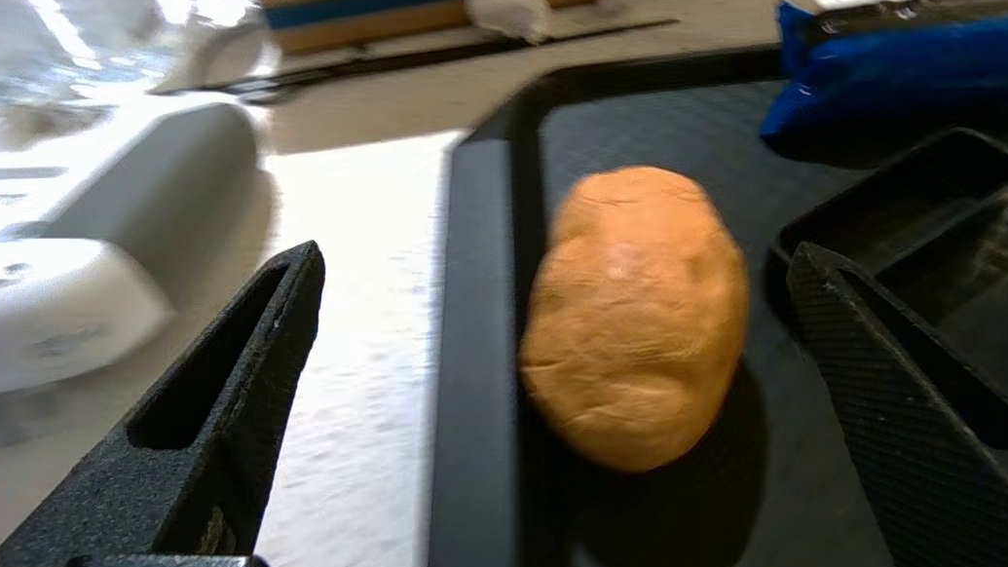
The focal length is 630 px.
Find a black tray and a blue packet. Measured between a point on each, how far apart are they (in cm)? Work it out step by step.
Black tray: pixel (736, 532), depth ≈ 17.5 cm
Blue packet: pixel (936, 55), depth ≈ 23.9 cm
Offset in the image plane ≈ 18.6 cm
Depth offset = 23.9 - 17.5 = 6.4 cm
Straight-line distance = sqrt(offset in the image plane^2 + depth offset^2) = sqrt(18.6^2 + 6.4^2) = 19.7 cm
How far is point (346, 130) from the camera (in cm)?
32.2
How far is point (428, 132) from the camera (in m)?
0.312
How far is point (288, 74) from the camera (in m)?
0.361
